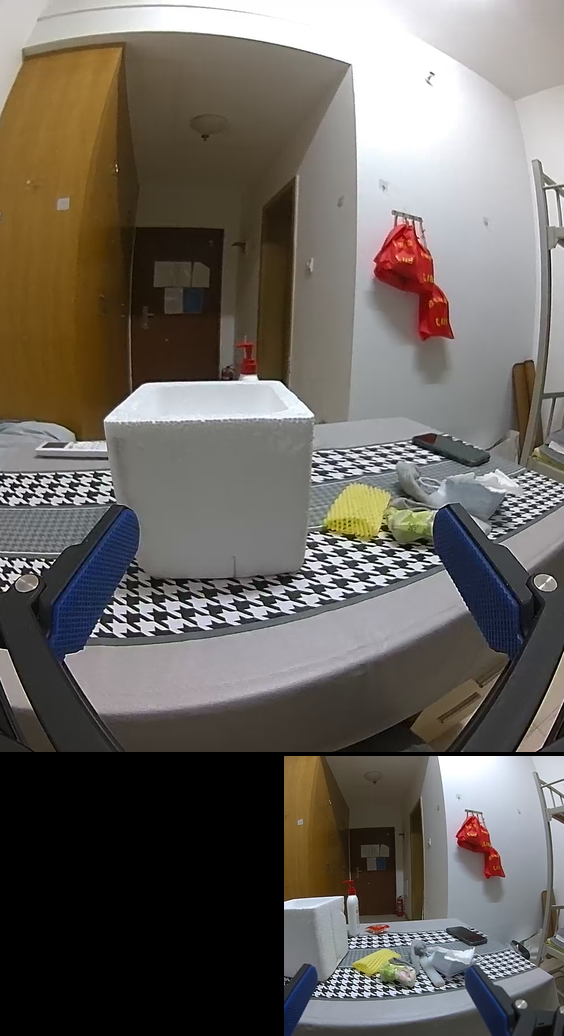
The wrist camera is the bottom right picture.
Operator: Of the foam box at pixel (301, 937) and the table at pixel (419, 1025), is the latter farther from the camera? Write 1 for yes and 0 for no.
Robot: 0
Operator: depth check: point (373, 964) vs the pump bottle at pixel (352, 914), which is farther
Reply in plain English.
Robot: Probably the pump bottle at pixel (352, 914).
Operator: depth from camera for the checked cloth at pixel (361, 990)
No need to be exact. Reply in plain English.
Robot: Around 30 centimetres.
Operator: Is point (333, 934) or is point (360, 844) the farther one from the camera? Reply in plain English.
Robot: Point (360, 844) is further away.
Operator: distance from camera to point (356, 847)? No need to be exact. Reply in plain English.
Robot: 385 centimetres from the camera.
Operator: What's the depth to point (346, 983)? No need to be exact. Reply in plain English.
Robot: Depth: 32 centimetres.
